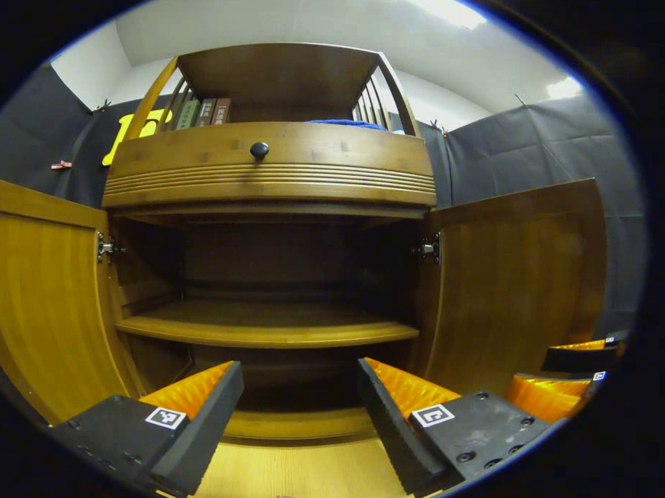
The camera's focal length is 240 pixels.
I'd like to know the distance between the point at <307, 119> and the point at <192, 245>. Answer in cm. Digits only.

29.6

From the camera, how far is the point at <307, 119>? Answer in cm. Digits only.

33.1

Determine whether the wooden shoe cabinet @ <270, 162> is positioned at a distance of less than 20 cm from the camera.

yes

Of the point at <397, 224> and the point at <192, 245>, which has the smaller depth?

point at <397, 224>

